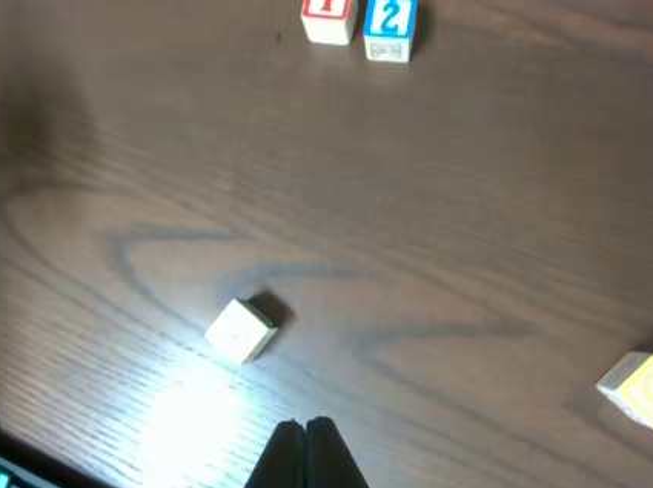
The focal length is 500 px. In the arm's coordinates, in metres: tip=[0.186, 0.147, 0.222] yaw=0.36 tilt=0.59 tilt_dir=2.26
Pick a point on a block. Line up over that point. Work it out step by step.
Block: pixel (643, 384)
Going straight down, the gripper lands at: (376, 372)
Offset right in the image ≈ 0.144 m
Offset up in the image ≈ -0.002 m
Image right, in the arm's axes = (cos(yaw), sin(yaw)) = (cos(0.36), sin(0.36)) = (0.936, 0.352)
Image up, in the arm's axes = (-sin(yaw), cos(yaw)) = (-0.352, 0.936)
Move = offset right × image right + offset up × image up = 0.144 × (0.936, 0.352) + (-0.002) × (-0.352, 0.936) = (0.135, 0.049) m
New position = tip + move = (0.186, 0.147) + (0.135, 0.049) = (0.321, 0.196) m
Length of the move = √(0.135² + 0.049²) = 0.144 m
Lined up already (within 0.02 m)? 0.144 ≥ 0.02, so no
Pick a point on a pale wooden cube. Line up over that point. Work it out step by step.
Pale wooden cube: pixel (238, 335)
Going straight down, the gripper lands at: (376, 372)
Offset right in the image ≈ -0.082 m
Offset up in the image ≈ 0.023 m
Image right, in the arm's axes = (cos(yaw), sin(yaw)) = (cos(0.36), sin(0.36)) = (0.936, 0.352)
Image up, in the arm's axes = (-sin(yaw), cos(yaw)) = (-0.352, 0.936)
Move = offset right × image right + offset up × image up = -0.082 × (0.936, 0.352) + 0.023 × (-0.352, 0.936) = (-0.085, -0.007) m
New position = tip + move = (0.186, 0.147) + (-0.085, -0.007) = (0.101, 0.140) m
Length of the move = √((-0.085)² + (-0.007)²) = 0.085 m
Lined up already (within 0.02 m)? 0.085 ≥ 0.02, so no
